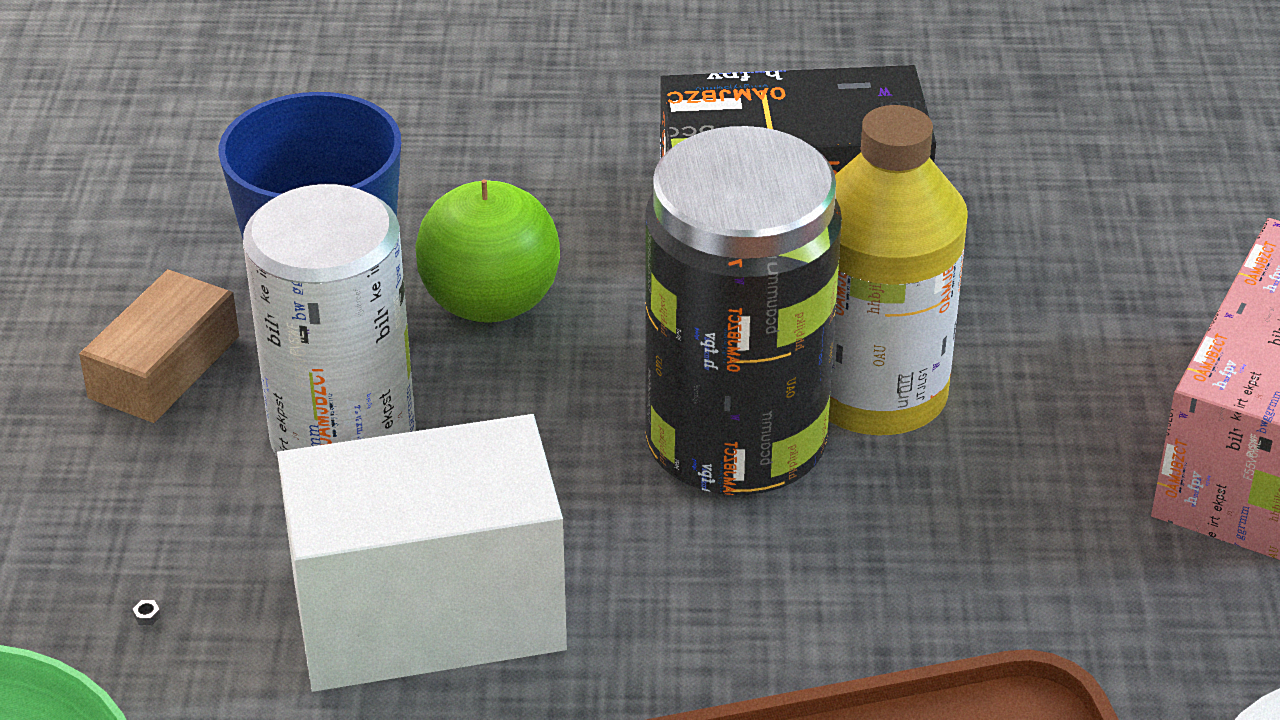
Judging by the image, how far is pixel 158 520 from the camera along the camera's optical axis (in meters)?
1.089

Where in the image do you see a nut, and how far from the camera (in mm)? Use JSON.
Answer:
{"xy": [145, 608], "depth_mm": 1046}

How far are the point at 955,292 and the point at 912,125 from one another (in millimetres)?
84

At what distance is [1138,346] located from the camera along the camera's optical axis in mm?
1176

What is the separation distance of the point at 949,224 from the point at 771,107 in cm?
15.6

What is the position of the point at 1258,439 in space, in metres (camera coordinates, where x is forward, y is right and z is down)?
(1.035, 0.258, 0.033)

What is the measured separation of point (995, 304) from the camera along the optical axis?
1.200 metres

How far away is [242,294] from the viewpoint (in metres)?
1.207

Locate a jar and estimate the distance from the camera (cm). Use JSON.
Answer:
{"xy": [740, 309], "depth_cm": 102.2}

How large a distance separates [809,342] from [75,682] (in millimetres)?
331

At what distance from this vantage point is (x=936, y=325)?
1.097 m

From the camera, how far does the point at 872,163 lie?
1058 mm

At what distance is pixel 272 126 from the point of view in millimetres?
1148

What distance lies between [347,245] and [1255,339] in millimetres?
390

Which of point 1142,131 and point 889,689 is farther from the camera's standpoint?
point 1142,131

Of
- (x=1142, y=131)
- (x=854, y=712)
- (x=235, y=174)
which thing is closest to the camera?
(x=854, y=712)

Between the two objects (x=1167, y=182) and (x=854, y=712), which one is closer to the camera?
(x=854, y=712)

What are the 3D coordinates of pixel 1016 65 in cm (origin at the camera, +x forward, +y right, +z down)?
(135.4, 20.5, -16.1)

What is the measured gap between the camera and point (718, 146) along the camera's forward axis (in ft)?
3.428
